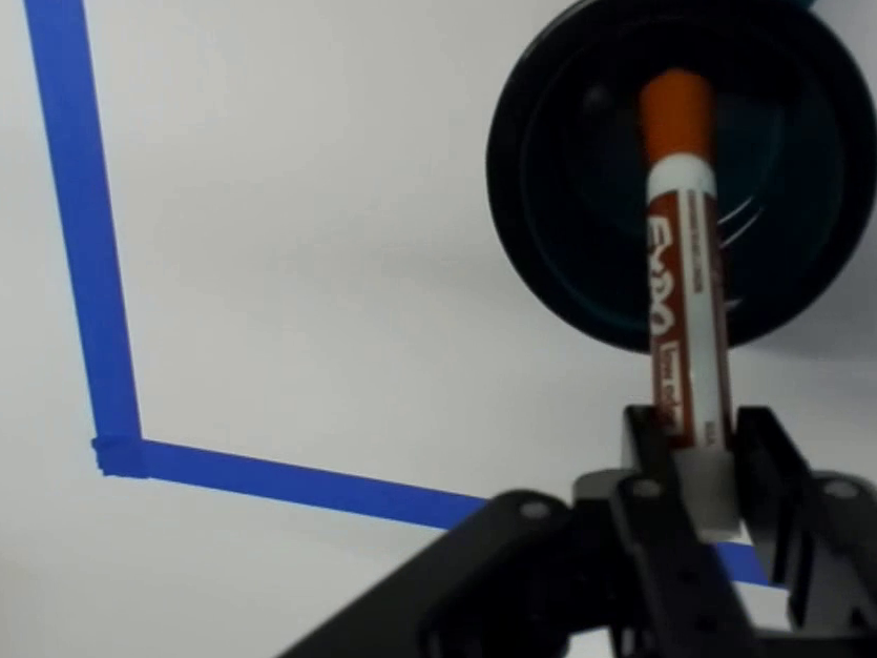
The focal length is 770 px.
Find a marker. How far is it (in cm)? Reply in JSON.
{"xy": [691, 387], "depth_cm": 17.8}
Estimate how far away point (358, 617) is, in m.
0.096
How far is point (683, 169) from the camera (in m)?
0.201
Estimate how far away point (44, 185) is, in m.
0.324
